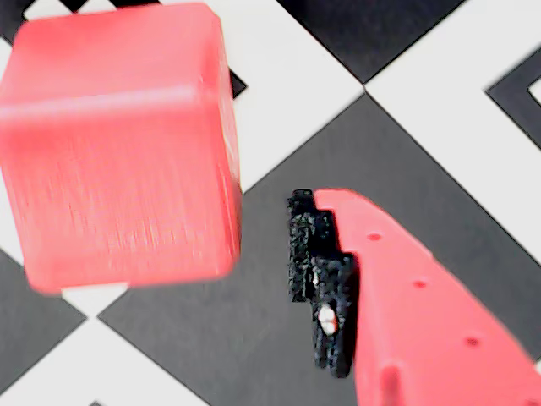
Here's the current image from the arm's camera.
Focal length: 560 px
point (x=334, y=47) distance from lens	6.8 centimetres.
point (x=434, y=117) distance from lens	7.3 centimetres.
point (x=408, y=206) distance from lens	7.8 centimetres.
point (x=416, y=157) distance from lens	7.5 centimetres.
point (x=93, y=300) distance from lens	8.4 centimetres.
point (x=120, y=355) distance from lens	8.9 centimetres.
